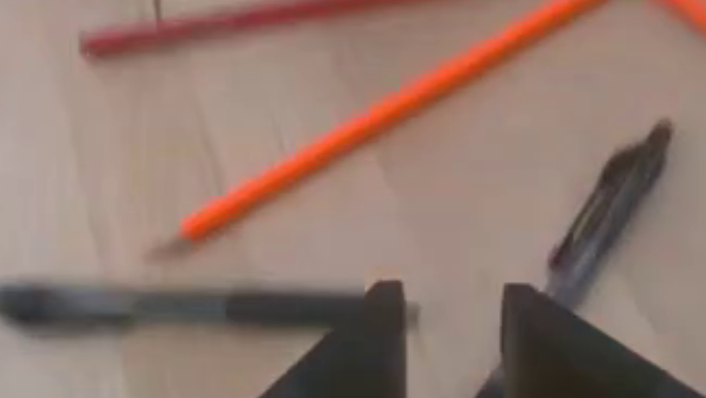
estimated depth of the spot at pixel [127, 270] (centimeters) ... 22.8
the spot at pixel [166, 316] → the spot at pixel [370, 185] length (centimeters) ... 7.2
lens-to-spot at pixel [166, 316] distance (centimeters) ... 21.5
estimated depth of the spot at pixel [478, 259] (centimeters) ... 20.1
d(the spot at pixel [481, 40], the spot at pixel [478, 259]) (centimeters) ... 7.4
